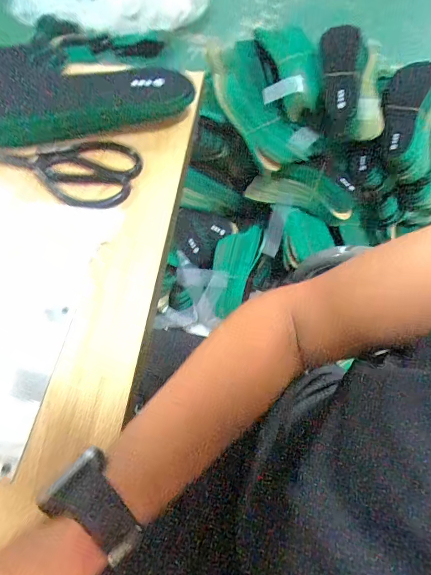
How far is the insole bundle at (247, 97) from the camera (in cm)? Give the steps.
Edge pixels: (220, 48), (278, 169)
True span ~ 30.4 cm
Span in the image = sqrt((278 - 220)**2 + (169 - 48)**2) = 134 px
Focal length ~ 370 px
Distance from the camera = focal length * true span / span in the image = 370 * 30.4 / 134 = 83.9 cm
